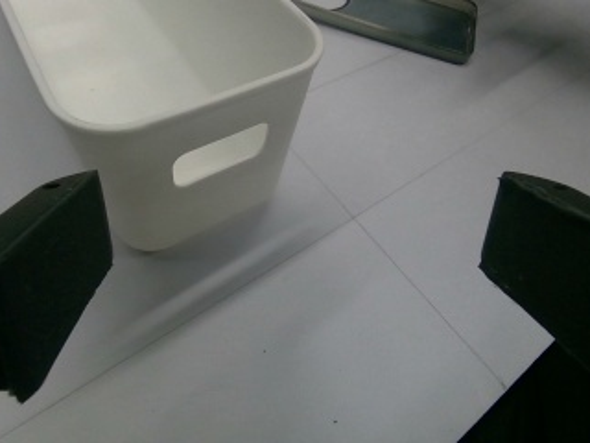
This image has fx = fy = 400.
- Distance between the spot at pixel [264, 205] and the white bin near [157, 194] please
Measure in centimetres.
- Close to 7.9cm.
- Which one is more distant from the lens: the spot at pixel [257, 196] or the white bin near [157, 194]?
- The more distant is the spot at pixel [257, 196].
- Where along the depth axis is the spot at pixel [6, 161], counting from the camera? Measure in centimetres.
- The camera is 20.8cm from the spot at pixel [6, 161].
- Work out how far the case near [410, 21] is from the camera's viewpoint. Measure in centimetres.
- 33.1cm, roughly.
